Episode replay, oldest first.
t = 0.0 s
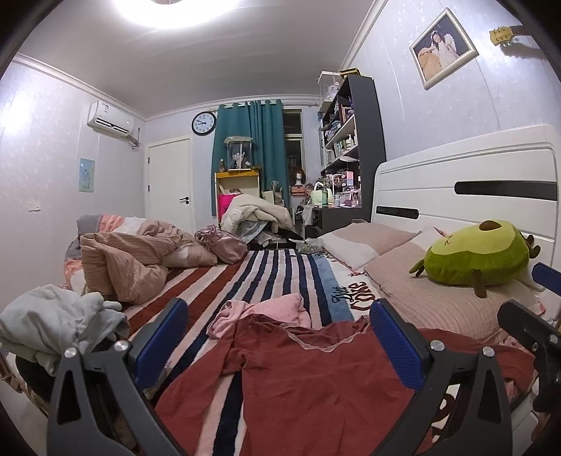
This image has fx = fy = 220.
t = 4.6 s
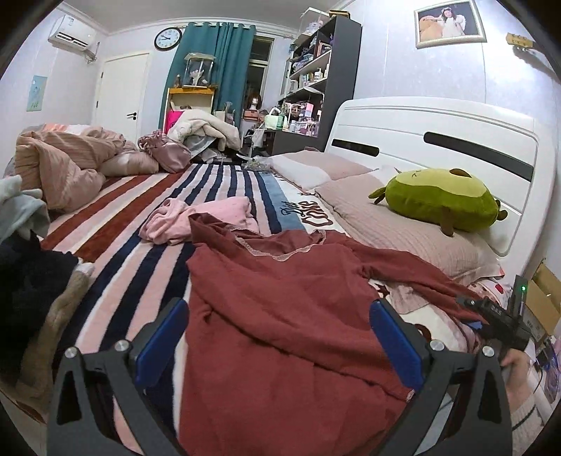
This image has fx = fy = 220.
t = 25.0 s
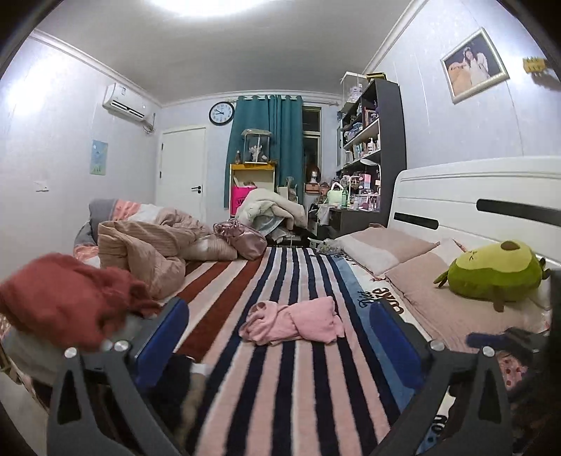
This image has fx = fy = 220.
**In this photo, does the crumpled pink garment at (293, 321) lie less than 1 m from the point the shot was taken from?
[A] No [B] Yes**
[B] Yes

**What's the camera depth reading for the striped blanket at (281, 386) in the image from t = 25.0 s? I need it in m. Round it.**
0.4 m

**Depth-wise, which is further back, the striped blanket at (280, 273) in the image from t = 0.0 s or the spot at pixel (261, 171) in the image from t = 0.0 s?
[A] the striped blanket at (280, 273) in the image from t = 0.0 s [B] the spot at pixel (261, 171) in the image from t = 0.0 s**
[B] the spot at pixel (261, 171) in the image from t = 0.0 s

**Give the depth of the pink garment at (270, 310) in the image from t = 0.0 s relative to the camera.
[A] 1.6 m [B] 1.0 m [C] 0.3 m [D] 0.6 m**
[D] 0.6 m

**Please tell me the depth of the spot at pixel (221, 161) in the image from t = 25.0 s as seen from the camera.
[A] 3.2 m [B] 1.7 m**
[A] 3.2 m

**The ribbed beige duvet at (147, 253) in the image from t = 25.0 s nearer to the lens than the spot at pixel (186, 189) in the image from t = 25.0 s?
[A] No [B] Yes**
[B] Yes

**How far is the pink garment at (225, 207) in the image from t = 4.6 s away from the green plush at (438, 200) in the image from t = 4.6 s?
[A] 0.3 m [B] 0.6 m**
[B] 0.6 m

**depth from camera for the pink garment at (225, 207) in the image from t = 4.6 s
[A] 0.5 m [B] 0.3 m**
[A] 0.5 m

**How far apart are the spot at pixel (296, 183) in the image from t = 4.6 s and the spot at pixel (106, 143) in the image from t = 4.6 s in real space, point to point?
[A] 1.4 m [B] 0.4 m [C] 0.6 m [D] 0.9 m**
[D] 0.9 m

